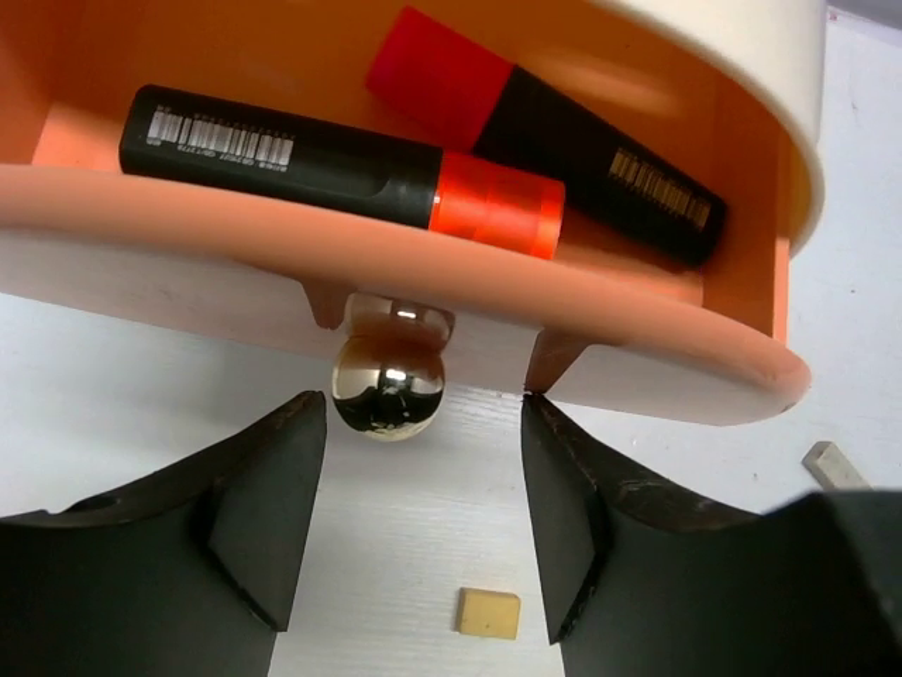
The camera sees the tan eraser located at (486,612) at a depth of 302 millimetres.
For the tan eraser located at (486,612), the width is 34 millimetres.
